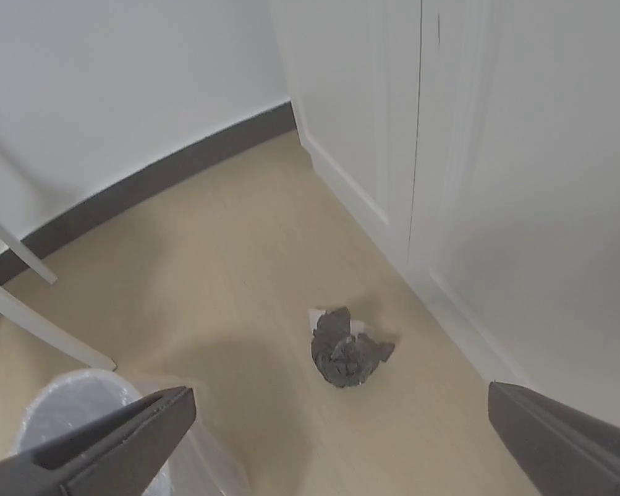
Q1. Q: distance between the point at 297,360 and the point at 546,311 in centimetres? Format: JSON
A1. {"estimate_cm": 39.1}

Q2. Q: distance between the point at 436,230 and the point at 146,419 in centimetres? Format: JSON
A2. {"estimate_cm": 34.5}

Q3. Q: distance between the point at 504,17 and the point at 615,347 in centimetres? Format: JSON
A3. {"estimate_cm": 24.4}

